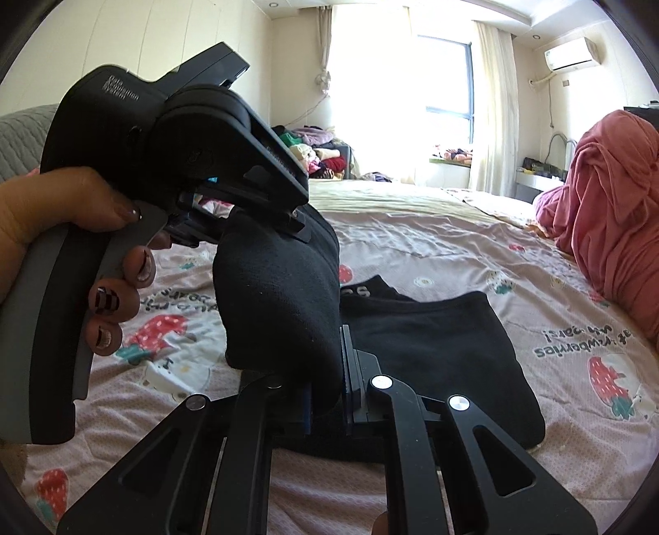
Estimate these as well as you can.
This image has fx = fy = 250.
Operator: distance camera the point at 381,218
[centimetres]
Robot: Depth: 67.7 centimetres.
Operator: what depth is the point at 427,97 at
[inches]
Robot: Approximately 92.4 inches.
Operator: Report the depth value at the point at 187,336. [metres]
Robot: Approximately 0.263 metres.
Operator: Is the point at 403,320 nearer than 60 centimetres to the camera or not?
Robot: Yes.
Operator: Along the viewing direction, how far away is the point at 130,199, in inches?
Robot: Depth: 2.8 inches.
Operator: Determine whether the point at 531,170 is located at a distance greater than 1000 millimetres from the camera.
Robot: Yes.
